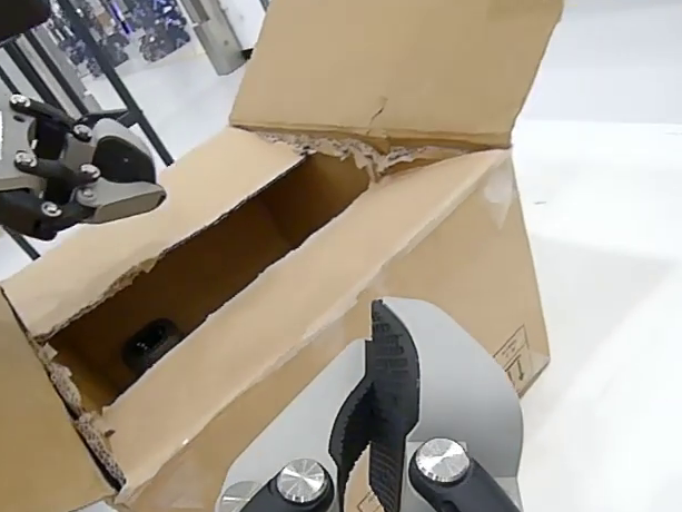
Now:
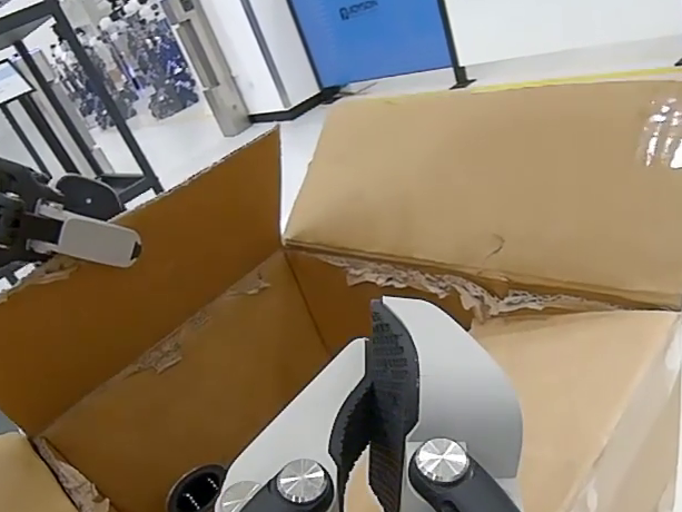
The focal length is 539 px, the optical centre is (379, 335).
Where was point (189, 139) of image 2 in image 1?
[183, 81]
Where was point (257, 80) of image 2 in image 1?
[247, 11]
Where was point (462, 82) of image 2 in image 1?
hidden
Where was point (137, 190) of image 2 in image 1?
[123, 125]
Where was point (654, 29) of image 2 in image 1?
out of view
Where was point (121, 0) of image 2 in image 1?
out of view
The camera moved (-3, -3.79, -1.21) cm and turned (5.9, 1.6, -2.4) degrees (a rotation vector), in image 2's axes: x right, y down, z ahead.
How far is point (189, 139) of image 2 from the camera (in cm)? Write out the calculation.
In image 1: (183, 81)
Lens distortion: small
Corrected for the turn = (183, 81) rotated by (-5.9, -1.6, 2.4) degrees = (184, 136)
Parallax in x = 184 - 189 = -5 px, too small to triangulate
Depth ~ 459.1 cm
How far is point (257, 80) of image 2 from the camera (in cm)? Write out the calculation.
In image 1: (247, 11)
Lens distortion: too large to triangulate
Depth ~ 427.8 cm
